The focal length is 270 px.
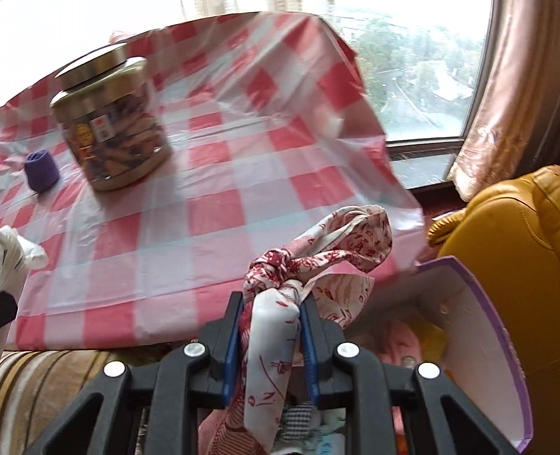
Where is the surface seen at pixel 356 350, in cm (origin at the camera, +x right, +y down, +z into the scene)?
(2.5, 3.9, 7.8)

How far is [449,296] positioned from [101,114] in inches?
17.59

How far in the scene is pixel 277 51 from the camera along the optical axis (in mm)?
342

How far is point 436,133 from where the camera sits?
1220mm

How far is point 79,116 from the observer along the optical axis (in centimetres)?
21.4

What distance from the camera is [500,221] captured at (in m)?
0.40

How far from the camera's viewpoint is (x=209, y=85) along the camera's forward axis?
0.47 metres

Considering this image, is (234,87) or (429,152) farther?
(429,152)

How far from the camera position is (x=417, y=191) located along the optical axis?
3.394 feet

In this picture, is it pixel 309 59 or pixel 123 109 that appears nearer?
pixel 123 109

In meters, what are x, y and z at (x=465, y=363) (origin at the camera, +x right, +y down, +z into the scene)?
(0.225, 0.162, 0.235)

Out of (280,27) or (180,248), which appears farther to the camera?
(280,27)

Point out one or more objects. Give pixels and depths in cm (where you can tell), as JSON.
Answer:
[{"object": "knotted red-and-white scarf", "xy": [312, 256], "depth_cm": 12.6}, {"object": "yellow leather armchair", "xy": [553, 265]}]

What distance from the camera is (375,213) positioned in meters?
0.14

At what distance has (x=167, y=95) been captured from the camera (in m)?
0.49

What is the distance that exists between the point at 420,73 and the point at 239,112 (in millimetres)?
1013

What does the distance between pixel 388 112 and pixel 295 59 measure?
3.161ft

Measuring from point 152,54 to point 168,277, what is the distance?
1.787 ft
